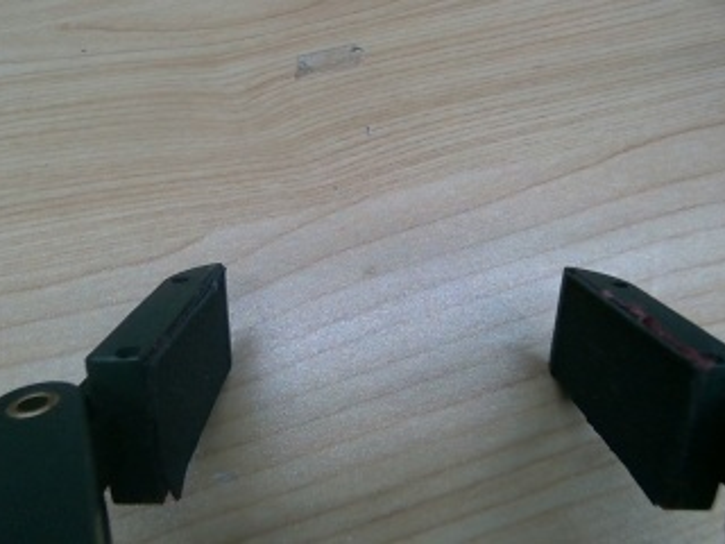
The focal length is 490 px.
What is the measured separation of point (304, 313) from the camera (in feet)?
0.37

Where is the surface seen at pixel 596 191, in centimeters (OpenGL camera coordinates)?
(6.2, 2.1, -13.2)

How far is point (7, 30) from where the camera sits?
15.5cm

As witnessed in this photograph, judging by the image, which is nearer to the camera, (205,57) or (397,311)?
(397,311)

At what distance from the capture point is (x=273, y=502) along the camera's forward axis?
0.09 m

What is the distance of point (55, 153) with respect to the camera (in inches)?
5.18

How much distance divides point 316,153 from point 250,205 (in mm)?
24

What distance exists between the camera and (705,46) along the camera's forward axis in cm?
16.2

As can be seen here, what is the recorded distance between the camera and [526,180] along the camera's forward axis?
0.436ft

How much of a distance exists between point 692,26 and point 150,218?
18.3 cm

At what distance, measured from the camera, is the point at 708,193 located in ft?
0.44

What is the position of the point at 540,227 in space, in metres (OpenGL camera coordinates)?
(0.045, 0.011, -0.126)

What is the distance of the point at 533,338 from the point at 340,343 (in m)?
0.04

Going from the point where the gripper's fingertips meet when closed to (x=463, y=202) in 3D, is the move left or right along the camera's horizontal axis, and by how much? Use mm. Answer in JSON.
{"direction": "right", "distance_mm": 20}

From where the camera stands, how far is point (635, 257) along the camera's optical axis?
123mm

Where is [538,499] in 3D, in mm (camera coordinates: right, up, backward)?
(34, -44, -96)

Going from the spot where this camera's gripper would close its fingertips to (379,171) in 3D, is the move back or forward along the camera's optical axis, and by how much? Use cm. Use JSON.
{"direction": "forward", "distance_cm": 2.0}

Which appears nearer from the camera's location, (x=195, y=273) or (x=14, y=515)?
(x=14, y=515)

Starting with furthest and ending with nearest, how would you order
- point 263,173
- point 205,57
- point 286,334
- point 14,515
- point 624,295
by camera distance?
point 205,57, point 263,173, point 286,334, point 624,295, point 14,515

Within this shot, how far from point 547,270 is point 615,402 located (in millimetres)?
51

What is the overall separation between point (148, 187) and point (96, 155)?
20 millimetres

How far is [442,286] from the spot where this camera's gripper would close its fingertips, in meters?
0.01

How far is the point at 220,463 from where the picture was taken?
0.10 m

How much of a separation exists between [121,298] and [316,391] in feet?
0.17

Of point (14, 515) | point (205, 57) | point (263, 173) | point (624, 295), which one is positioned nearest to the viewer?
point (14, 515)

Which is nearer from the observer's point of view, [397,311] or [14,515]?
[14,515]

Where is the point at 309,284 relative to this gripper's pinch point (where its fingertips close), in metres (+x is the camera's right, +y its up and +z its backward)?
(-0.019, 0.004, -0.003)
